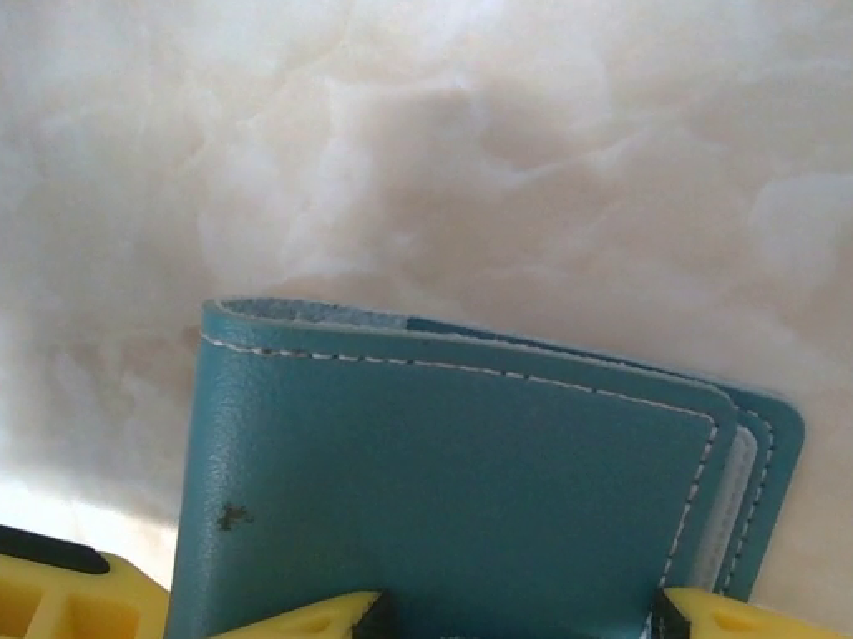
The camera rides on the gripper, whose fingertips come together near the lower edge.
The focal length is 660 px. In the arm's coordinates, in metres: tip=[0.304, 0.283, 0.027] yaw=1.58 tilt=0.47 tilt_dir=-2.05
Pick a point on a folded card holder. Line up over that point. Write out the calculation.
Folded card holder: at (455, 485)
Spot straight below the gripper: (524, 620)
Gap right in the image ≈ -0.006 m
Gap up in the image ≈ 0.023 m
Image right, in the arm's axes = (cos(yaw), sin(yaw)) = (cos(1.58), sin(1.58)) = (-0.009, 1.000)
Image up, in the arm's axes = (-sin(yaw), cos(yaw)) = (-1.000, -0.009)
Move = gap right × image right + gap up × image up = -0.006 × (-0.009, 1.000) + 0.023 × (-1.000, -0.009) = (-0.023, -0.006) m
Goal = tip + move = (0.304, 0.283) + (-0.023, -0.006) = (0.281, 0.277) m
Distance to move = √((-0.023)² + (-0.006)²) = 0.024 m
Already lined up (within 0.02 m)? 0.024 ≥ 0.02, so no
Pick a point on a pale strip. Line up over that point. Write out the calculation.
Pale strip: at (739, 485)
Spot straight below the gripper: (524, 620)
Gap right in the image ≈ 0.027 m
Gap up in the image ≈ 0.021 m
Image right, in the arm's axes = (cos(yaw), sin(yaw)) = (cos(1.58), sin(1.58)) = (-0.009, 1.000)
Image up, in the arm's axes = (-sin(yaw), cos(yaw)) = (-1.000, -0.009)
Move = gap right × image right + gap up × image up = 0.027 × (-0.009, 1.000) + 0.021 × (-1.000, -0.009) = (-0.021, 0.027) m
Goal = tip + move = (0.304, 0.283) + (-0.021, 0.027) = (0.283, 0.310) m
Distance to move = √((-0.021)² + 0.027²) = 0.034 m
Already lined up (within 0.02 m)? 0.034 ≥ 0.02, so no
